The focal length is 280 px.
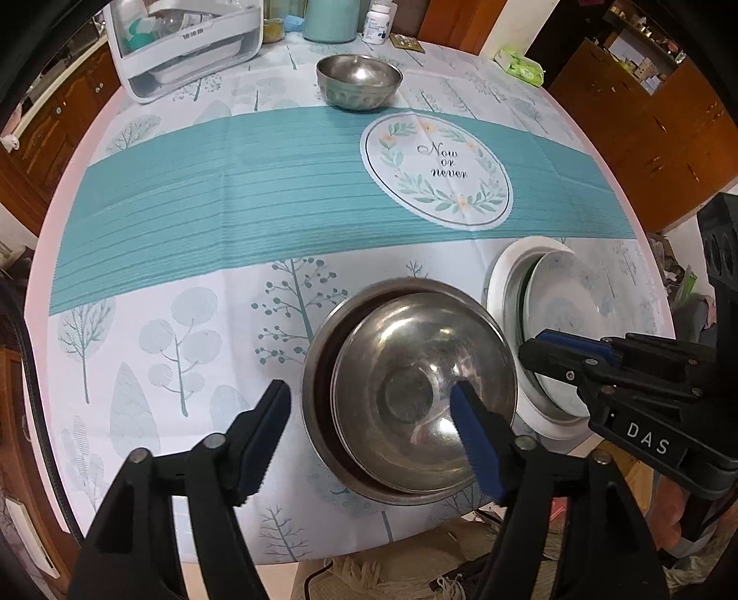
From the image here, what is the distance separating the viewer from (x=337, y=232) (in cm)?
24.5

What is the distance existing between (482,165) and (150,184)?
40.9 cm

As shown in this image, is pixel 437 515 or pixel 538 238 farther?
pixel 538 238

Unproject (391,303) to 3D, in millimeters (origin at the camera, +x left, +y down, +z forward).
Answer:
(-15, -6, 176)

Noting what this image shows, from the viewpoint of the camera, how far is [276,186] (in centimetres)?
24.8

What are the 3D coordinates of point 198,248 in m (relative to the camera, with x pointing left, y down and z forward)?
(0.150, -0.058, 0.217)

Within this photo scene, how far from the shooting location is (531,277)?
226 mm

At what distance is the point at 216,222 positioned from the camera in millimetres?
227

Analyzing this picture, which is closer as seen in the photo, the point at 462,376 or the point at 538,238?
the point at 462,376

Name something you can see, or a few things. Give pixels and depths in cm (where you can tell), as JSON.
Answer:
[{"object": "white bottle", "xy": [378, 23]}, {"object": "teal band", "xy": [230, 203]}, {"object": "teal jar", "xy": [330, 18]}, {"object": "wider steel bowl", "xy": [318, 369], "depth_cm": 16.0}, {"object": "small steel bowl", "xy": [359, 80]}, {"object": "clear plastic box", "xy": [184, 46]}]

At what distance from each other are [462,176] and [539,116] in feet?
1.336

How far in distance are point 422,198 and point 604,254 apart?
33.0 centimetres

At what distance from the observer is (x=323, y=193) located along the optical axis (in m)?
0.255

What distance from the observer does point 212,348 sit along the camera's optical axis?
198mm

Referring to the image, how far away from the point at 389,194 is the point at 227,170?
173 mm

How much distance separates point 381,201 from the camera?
0.264 metres

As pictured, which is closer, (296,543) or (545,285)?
(296,543)

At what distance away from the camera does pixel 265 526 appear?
16.5 cm
